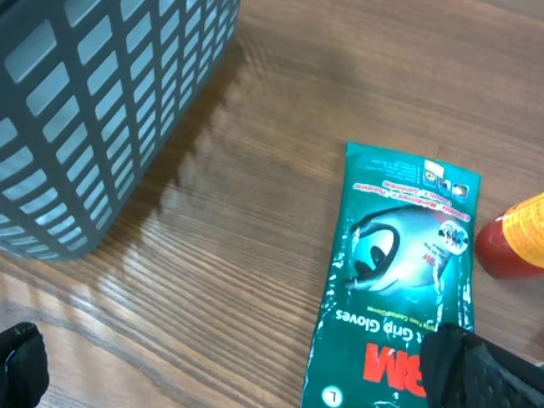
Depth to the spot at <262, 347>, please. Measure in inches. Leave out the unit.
13.5
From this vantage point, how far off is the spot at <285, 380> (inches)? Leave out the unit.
13.2
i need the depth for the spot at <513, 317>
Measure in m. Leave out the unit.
0.386
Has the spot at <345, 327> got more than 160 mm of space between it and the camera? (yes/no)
Yes.
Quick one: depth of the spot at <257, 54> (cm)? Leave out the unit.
49.5
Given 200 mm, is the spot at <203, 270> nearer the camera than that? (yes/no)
No.
